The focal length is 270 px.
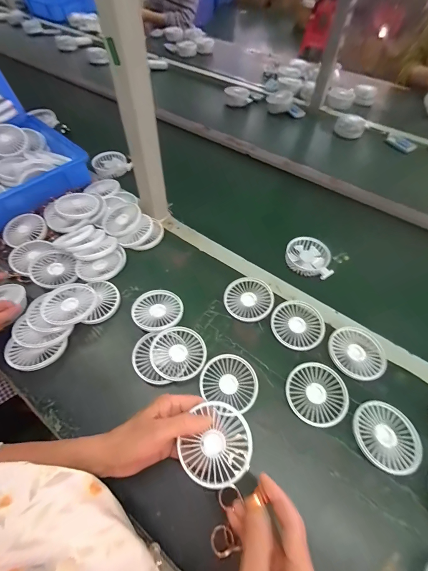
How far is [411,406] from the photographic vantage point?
39.7 centimetres

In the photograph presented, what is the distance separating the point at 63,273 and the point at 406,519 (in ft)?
2.143

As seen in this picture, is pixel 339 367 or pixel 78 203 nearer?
pixel 339 367

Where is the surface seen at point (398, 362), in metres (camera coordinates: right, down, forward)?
(0.300, 0.126, 0.436)

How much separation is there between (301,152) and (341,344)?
2.547 ft

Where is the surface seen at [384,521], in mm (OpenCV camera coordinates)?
(213, 294, 334)

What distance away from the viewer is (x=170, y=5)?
142.3 centimetres

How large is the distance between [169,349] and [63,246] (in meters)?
0.300

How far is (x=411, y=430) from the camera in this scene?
0.381 metres

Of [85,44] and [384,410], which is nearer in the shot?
[384,410]

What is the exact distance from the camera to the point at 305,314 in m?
0.480

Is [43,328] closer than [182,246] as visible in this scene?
Yes

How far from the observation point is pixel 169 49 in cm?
130.8

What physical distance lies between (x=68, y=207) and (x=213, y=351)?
431 mm

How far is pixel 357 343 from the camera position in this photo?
1.486 feet

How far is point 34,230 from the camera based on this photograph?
0.580 meters

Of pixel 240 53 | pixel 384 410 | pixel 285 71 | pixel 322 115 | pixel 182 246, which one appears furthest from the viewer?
pixel 240 53

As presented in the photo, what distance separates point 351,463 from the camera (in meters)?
0.365

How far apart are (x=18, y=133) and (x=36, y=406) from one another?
62.8 centimetres

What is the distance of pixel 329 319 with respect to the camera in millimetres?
494

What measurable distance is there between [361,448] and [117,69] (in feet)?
2.069

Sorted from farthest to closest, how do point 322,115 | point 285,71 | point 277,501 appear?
point 285,71 → point 322,115 → point 277,501

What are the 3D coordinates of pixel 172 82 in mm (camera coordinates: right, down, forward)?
(-179, -881, 1166)
